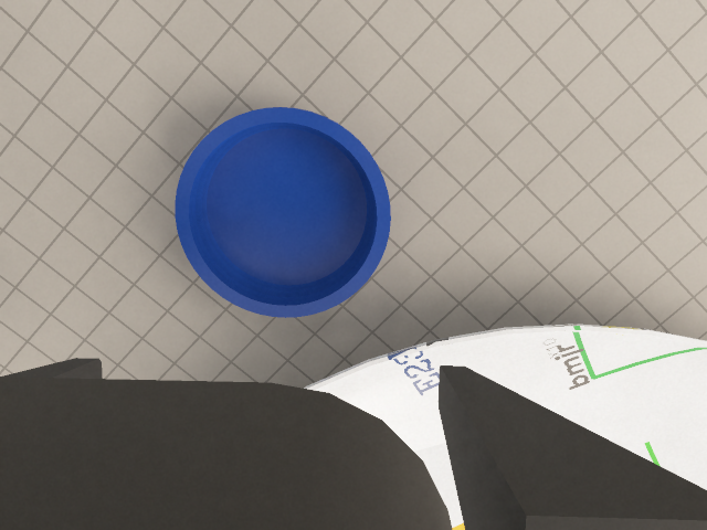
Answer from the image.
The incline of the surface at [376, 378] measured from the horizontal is 26 degrees.
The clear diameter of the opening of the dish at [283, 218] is 4.7 centimetres.
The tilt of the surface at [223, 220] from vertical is 90 degrees.
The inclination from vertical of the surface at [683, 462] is 80 degrees.
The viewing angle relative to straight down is 18 degrees.
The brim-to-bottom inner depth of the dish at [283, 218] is 0.9 centimetres.
